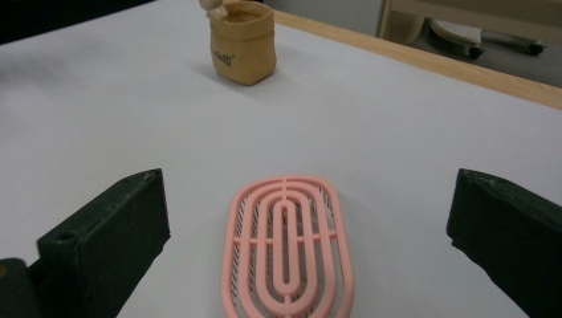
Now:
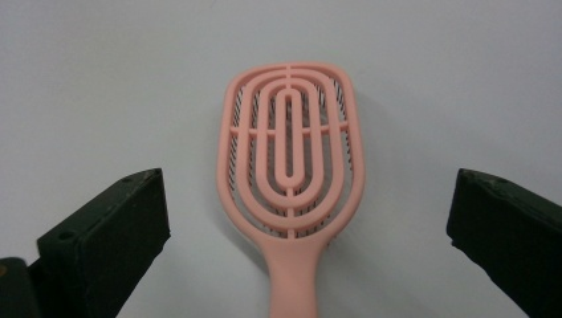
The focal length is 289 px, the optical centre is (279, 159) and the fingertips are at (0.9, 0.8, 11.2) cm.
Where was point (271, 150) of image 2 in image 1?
[269, 257]
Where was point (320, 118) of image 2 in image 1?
[312, 226]
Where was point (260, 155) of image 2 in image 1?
[260, 264]
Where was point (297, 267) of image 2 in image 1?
out of view
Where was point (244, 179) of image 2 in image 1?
[245, 287]
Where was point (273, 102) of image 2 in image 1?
[271, 213]
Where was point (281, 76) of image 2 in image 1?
[278, 188]
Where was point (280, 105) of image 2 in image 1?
[277, 215]
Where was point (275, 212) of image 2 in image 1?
out of view
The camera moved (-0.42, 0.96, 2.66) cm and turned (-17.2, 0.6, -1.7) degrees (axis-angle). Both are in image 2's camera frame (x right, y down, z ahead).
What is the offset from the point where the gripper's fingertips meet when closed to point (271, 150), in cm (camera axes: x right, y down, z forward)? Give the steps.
Match in image 1: (269, 257)
Lens distortion: small
With the camera's turn undone = (269, 257) rotated by (17.2, -0.6, 1.7) degrees = (265, 166)
Shift in y = 166 − 150 = 16 px
Pixels from centre = 166 − 159 = 7 px
Depth = (focal length × move down − pixels from centre × move ahead) / shift = (289 × 0.96 − 7 × 2.66) / 16 = (277.44 − 18.62) / 16 = 258.82 / 16 = 16.2 cm
Right of the camera = (x − centre x) × depth / focal length = (271 − 279) × 16.2 / 289 = -0.4 cm
Down from the camera = (y − centre y) × depth / focal length = (150 − 159) × 16.2 / 289 = -0.5 cm
From the fingertips = (right, down, depth) − fingertips = (-0.4, -0.5, 16.2) − (0.9, 0.8, 11.2) = (-1.3, -1.3, 5.0) cm
Would closing now pinch that exact spot? no
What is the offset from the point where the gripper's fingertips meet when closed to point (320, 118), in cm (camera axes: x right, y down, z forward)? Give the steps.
Match in image 1: (312, 226)
Lens distortion: small
With the camera's turn undone = (312, 226) rotated by (17.2, -0.6, 1.7) degrees = (307, 139)
Shift in y = 139 − 118 = 21 px
Pixels from centre = 139 − 159 = -20 px
Depth = (focal length × move down − pixels from centre × move ahead) / shift = (289 × 0.96 − (-20) × 2.66) / 21 = (277.44 − (-53.2)) / 21 = 330.64 / 21 = 15.7 cm
Right of the camera = (x − centre x) × depth / focal length = (320 − 279) × 15.7 / 289 = 2.2 cm
Down from the camera = (y − centre y) × depth / focal length = (118 − 159) × 15.7 / 289 = -2.2 cm
From the fingertips = (right, down, depth) − fingertips = (2.2, -2.2, 15.7) − (0.9, 0.8, 11.2) = (1.3, -3.0, 4.5) cm
Would closing now pinch that exact spot? no
